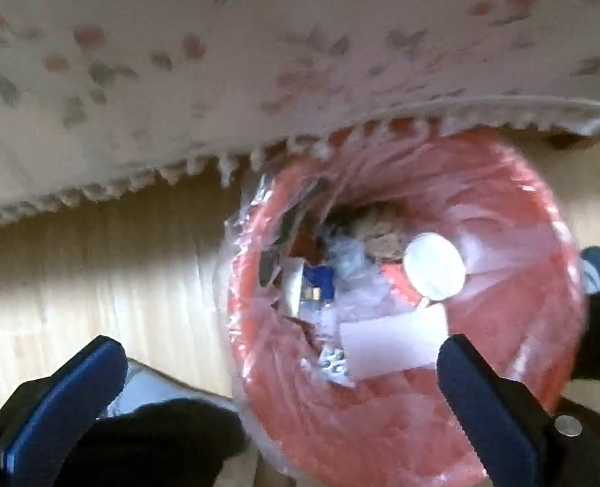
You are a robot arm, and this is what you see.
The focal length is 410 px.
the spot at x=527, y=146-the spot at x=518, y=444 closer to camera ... spot at x=518, y=444
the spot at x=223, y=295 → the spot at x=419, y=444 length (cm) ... 22.1
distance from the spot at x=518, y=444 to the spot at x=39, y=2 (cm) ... 17.7
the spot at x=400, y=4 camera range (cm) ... 14.0
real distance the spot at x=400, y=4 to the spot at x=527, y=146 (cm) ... 58.1
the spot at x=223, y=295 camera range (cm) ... 29.3
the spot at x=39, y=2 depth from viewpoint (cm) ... 9.6
